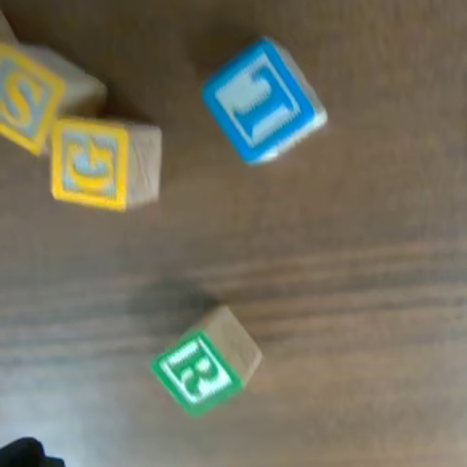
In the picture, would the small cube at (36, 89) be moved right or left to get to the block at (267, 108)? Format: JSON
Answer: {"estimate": "right"}
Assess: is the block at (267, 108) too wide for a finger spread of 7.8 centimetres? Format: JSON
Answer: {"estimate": false}
